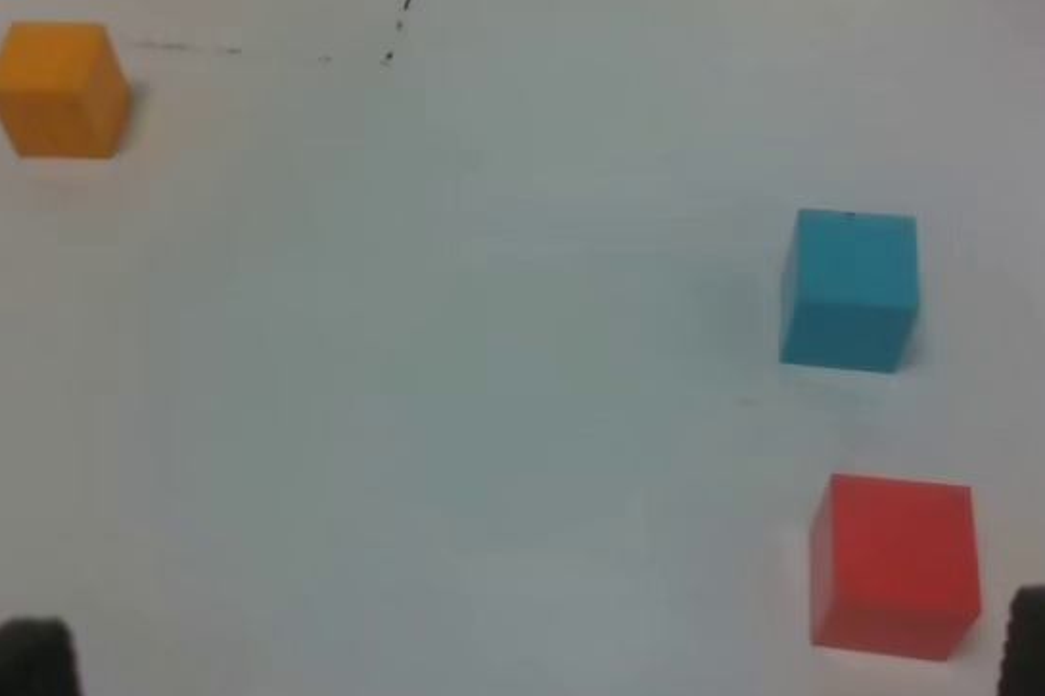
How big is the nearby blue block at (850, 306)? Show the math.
Real size ≈ 5.5 cm
Opposite edges: (847, 368), (857, 213)
Apparent size = sqrt((857 - 847)^2 + (368 - 213)^2) = 155 px
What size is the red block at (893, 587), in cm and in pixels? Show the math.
Real size ≈ 5.2 cm
Opposite edges: (887, 654), (904, 481)
Apparent size = sqrt((904 - 887)^2 + (654 - 481)^2) = 174 px
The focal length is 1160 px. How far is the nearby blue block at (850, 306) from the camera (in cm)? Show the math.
Distance = focal length * real size / apparent size = 1160 * 5.5 / 155 = 41.2 cm
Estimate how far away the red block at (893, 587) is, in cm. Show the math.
Distance = focal length * real size / apparent size = 1160 * 5.2 / 174 = 34.7 cm
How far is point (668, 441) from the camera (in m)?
0.404
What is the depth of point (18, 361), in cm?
43.1
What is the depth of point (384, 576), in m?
0.377
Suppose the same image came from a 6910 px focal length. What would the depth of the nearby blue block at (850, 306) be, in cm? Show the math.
Distance = focal length * real size / apparent size = 6910 * 5.5 / 155 = 245.2 cm
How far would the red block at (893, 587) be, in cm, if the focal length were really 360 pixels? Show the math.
Distance = focal length * real size / apparent size = 360 * 5.2 / 174 = 10.8 cm
